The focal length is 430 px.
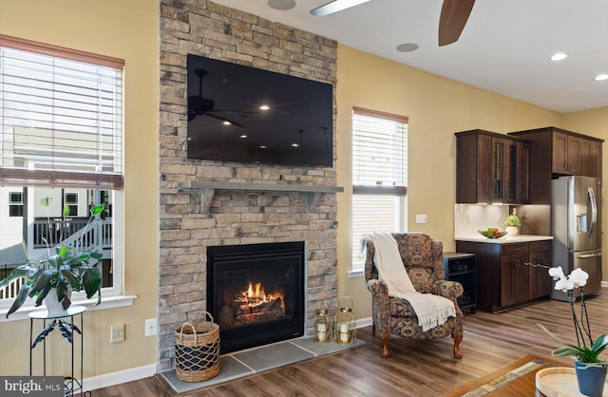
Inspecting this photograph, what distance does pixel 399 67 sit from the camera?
16.2 feet

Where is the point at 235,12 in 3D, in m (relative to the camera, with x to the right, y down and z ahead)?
(-0.58, -1.56, 3.58)

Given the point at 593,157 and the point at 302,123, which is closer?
the point at 302,123

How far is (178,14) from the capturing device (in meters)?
3.28

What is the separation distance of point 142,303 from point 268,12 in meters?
2.58

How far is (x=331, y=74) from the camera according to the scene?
425 cm

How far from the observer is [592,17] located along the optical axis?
3.68 m

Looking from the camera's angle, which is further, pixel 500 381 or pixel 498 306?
pixel 498 306

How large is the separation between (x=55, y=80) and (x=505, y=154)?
5.24 m

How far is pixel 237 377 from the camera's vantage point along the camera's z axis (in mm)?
3094

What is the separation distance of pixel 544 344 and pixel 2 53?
4892mm

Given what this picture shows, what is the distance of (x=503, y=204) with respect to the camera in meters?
5.97

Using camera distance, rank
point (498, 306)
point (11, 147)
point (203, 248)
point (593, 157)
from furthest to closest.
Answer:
point (593, 157) → point (498, 306) → point (203, 248) → point (11, 147)

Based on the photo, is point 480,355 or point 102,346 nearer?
point 102,346

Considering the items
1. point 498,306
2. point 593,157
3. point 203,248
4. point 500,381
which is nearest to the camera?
point 500,381

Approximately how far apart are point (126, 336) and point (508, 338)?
344cm

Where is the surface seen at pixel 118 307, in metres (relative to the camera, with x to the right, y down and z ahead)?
(-1.33, 0.78, 3.06)

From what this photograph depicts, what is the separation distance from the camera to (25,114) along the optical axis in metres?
2.81

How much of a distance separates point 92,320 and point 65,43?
75.1 inches

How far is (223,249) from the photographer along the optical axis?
3543mm

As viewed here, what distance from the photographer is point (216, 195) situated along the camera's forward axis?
11.4 ft

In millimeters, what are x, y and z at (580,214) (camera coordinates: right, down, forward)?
(3846, 218, 5910)

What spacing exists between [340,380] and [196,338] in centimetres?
108
